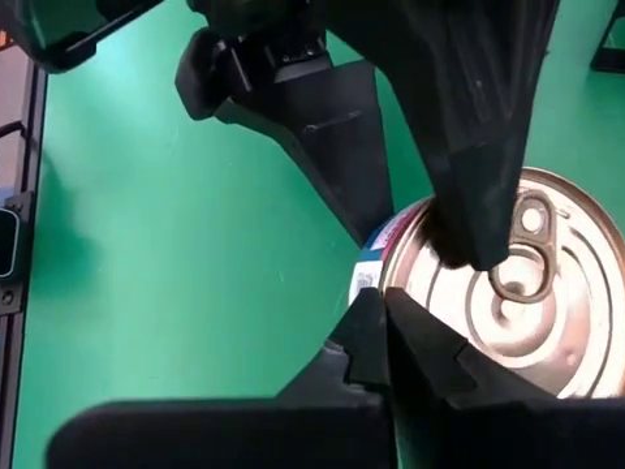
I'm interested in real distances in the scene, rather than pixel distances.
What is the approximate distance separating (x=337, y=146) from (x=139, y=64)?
0.208 metres

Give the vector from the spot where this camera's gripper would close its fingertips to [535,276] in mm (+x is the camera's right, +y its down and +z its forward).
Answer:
(42, -7, 4)

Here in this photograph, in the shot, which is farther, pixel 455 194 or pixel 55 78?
pixel 55 78

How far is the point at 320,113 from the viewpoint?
145 mm

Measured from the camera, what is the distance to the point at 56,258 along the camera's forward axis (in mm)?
276

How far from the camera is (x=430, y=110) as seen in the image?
0.282 feet

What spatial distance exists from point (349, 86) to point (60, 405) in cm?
23.4

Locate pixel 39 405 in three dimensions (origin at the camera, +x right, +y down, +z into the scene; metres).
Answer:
(-0.155, 0.098, 0.252)

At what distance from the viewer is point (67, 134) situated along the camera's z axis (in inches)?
11.86

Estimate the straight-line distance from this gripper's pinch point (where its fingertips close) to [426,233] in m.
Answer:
0.022

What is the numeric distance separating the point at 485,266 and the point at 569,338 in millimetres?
34

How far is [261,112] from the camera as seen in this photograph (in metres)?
0.139

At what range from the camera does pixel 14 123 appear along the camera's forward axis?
0.316m

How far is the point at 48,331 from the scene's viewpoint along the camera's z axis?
0.863 feet

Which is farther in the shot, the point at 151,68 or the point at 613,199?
the point at 151,68

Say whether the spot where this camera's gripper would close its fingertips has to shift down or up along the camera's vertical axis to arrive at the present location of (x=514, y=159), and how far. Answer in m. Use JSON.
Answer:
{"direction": "up", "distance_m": 0.036}

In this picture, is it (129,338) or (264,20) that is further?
(129,338)

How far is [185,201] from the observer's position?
0.247 meters

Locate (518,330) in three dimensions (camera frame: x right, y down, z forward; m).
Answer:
(0.056, 0.026, 0.111)

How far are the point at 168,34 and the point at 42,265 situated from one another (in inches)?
6.68

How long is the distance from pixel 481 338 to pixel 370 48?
7.8cm

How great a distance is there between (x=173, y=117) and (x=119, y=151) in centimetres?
4.4

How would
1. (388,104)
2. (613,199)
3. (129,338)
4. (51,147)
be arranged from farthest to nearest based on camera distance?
(51,147)
(129,338)
(388,104)
(613,199)

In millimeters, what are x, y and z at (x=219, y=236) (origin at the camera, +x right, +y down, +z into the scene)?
(-49, 1, 232)

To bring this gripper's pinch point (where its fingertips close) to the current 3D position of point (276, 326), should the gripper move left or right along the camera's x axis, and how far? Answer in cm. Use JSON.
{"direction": "left", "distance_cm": 3.6}

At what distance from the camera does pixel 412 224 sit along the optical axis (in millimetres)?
110

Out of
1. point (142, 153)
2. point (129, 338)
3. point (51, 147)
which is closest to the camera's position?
point (129, 338)
